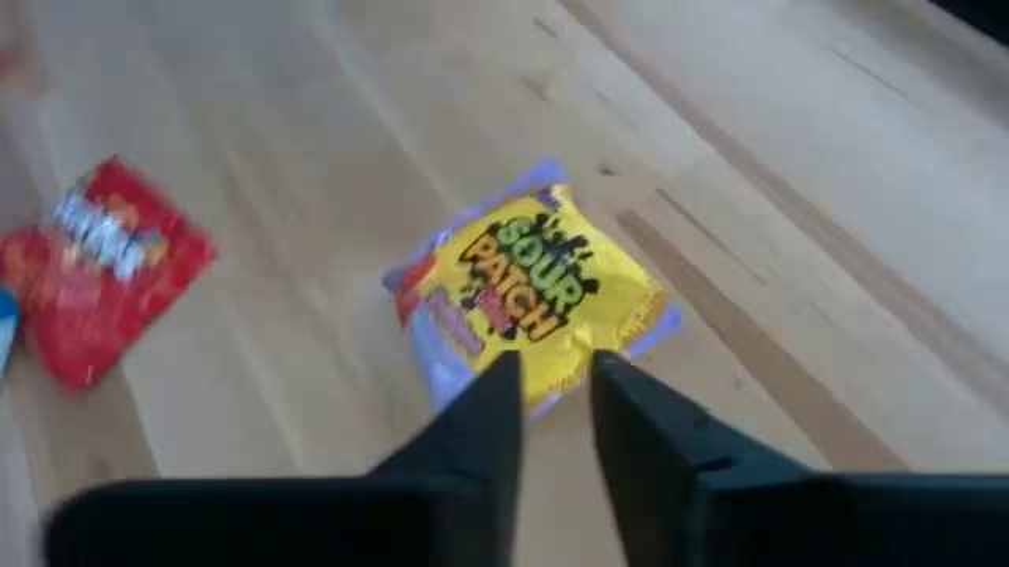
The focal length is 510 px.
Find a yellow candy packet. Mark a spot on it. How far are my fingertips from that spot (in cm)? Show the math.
Where the fingertips would meet: at (564, 371), depth ≈ 10.9 cm
Yellow candy packet: at (521, 282), depth ≈ 15.5 cm
Forward = object depth - fingertip depth = 15.5 - 10.9 = 4.6 cm
Right of the fingertips ≈ -0.9 cm
Down from the fingertips ≈ -1.9 cm
Distance = √(forward² + right² + down²) = √(4.6² + (-0.9)² + (-1.9)²) = 5.1 cm
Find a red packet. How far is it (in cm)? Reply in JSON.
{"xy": [100, 266], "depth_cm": 19.6}
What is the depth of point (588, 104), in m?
0.20
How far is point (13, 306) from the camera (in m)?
0.20
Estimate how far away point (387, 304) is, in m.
0.18
